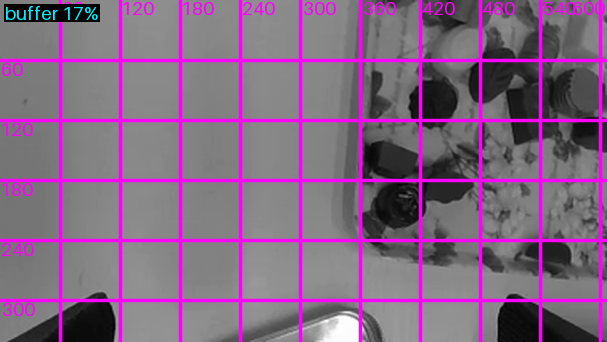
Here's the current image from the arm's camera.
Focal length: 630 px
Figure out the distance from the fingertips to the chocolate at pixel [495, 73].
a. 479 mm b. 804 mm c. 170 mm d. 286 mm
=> d
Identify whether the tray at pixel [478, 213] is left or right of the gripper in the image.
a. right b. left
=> a
